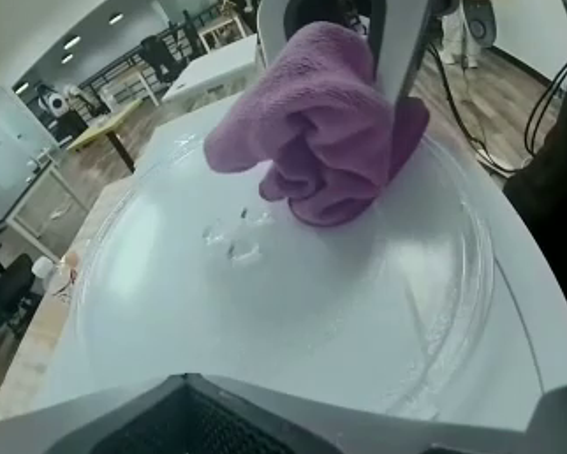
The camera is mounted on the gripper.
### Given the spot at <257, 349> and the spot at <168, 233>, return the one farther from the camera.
The spot at <168, 233>.

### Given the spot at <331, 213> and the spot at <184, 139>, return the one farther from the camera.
The spot at <184, 139>.

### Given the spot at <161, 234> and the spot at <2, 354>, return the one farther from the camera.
The spot at <2, 354>.

